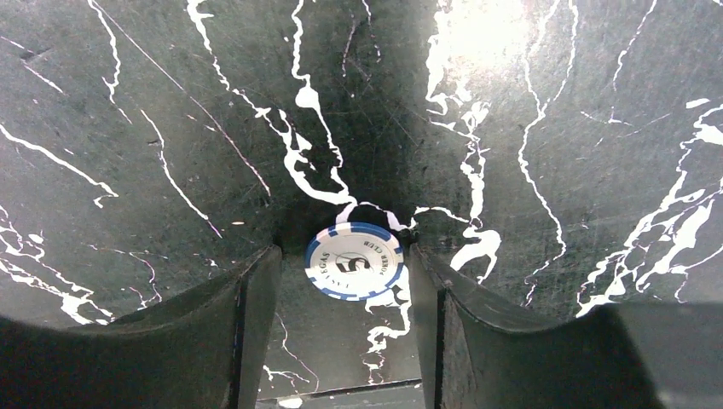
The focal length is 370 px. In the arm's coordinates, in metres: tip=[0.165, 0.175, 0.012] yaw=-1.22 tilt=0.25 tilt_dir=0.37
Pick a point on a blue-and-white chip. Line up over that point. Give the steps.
Blue-and-white chip: pixel (355, 257)
Spot straight below the gripper: (342, 251)
Gap right in the picture ≈ 0.005 m
Gap up in the picture ≈ -0.002 m
Picture right, in the arm's axes = (cos(yaw), sin(yaw)) = (cos(-1.22), sin(-1.22)) = (0.344, -0.939)
Picture up, in the arm's axes = (-sin(yaw), cos(yaw)) = (0.939, 0.344)
Move = gap right * picture right + gap up * picture up = 0.005 * (0.344, -0.939) + (-0.002) * (0.939, 0.344) = (0.000, -0.005) m
New position = tip + move = (0.165, 0.175) + (0.000, -0.005) = (0.165, 0.170) m
Distance to move = sqrt(0.000^2 + (-0.005)^2) = 0.005 m
Already lined up (within 0.02 m)? 0.005 < 0.02, so yes
